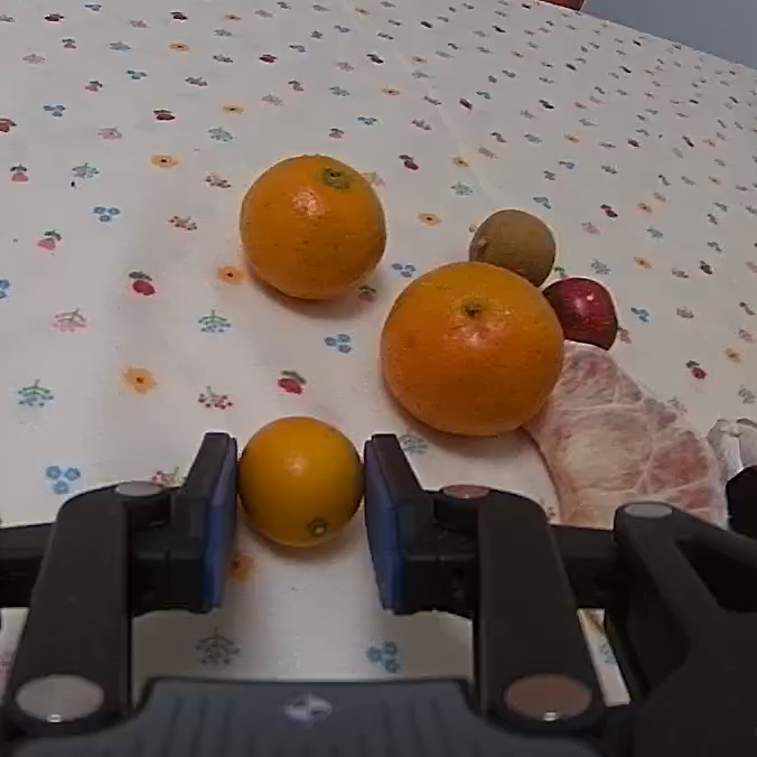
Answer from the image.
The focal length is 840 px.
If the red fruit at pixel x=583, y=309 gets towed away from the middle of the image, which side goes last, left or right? left
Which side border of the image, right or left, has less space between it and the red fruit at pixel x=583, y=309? right
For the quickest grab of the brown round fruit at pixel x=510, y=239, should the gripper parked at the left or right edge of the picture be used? right
